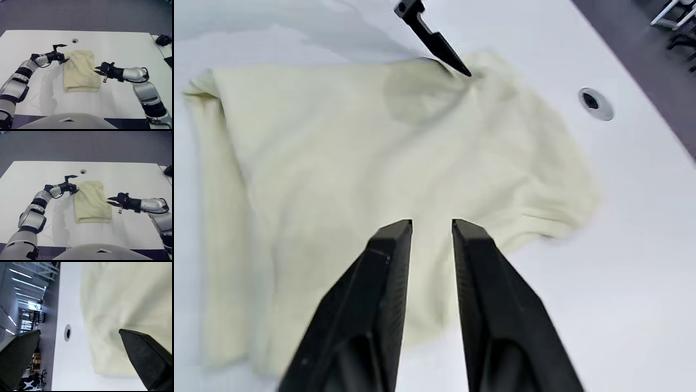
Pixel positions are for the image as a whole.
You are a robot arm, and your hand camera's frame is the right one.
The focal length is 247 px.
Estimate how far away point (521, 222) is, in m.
0.234
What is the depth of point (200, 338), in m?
0.148
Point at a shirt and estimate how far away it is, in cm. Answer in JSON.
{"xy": [337, 180], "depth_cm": 20.4}
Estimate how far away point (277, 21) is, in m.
0.269
